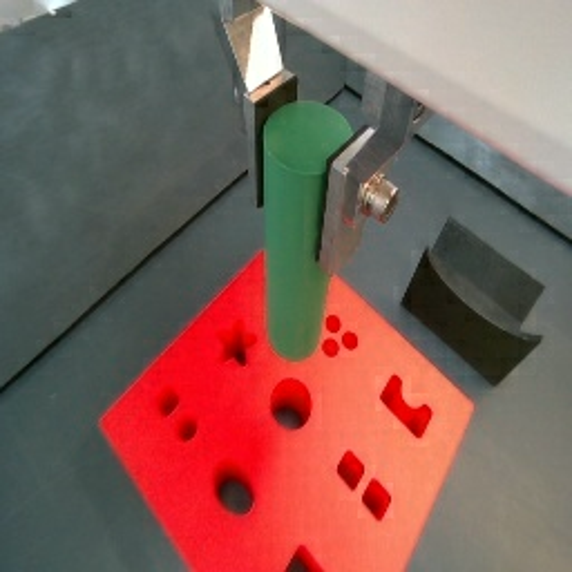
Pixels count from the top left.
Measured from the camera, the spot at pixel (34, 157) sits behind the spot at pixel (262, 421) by 5.0 cm.
